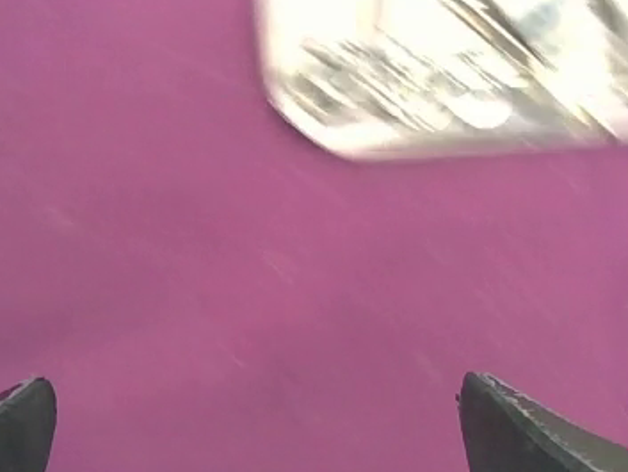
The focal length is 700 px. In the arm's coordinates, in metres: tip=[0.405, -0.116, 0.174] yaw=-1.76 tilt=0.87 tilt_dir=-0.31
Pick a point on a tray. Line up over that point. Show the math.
Tray: pixel (515, 141)
Going straight down, the gripper lands at: (222, 333)
Gap right in the image ≈ 0.135 m
Gap up in the image ≈ 0.089 m
Image right, in the arm's axes = (cos(yaw), sin(yaw)) = (cos(-1.76), sin(-1.76)) = (-0.188, -0.982)
Image up, in the arm's axes = (-sin(yaw), cos(yaw)) = (0.982, -0.188)
Move = gap right × image right + gap up × image up = 0.135 × (-0.188, -0.982) + 0.089 × (0.982, -0.188) = (0.062, -0.149) m
Target = tip + move = (0.405, -0.116) + (0.062, -0.149) = (0.467, -0.265) m
Distance to move = √(0.062² + (-0.149)²) = 0.161 m
Lined up already (within 0.02 m)? 0.161 ≥ 0.02, so no
